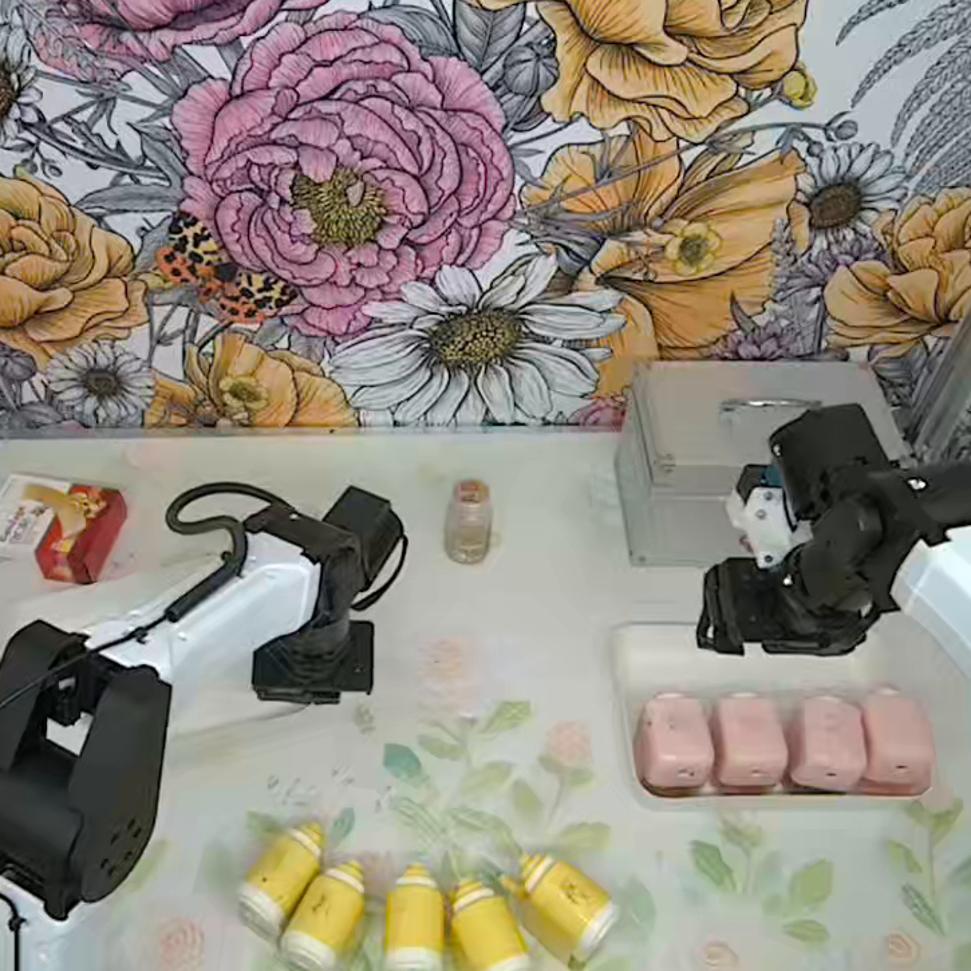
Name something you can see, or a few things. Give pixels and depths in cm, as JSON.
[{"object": "small clear glass bottle", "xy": [469, 506], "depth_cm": 105.6}]
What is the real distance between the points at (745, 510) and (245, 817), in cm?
51.3
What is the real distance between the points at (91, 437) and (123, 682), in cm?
80.6
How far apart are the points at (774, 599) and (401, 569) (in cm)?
28.9
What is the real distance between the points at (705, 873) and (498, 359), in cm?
60.3
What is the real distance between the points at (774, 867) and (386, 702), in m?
0.38
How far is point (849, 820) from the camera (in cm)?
92.3
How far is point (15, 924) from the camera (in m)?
0.56
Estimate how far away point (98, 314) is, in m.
1.14
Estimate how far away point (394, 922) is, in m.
0.79
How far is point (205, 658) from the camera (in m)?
0.59
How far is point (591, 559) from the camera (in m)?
1.12
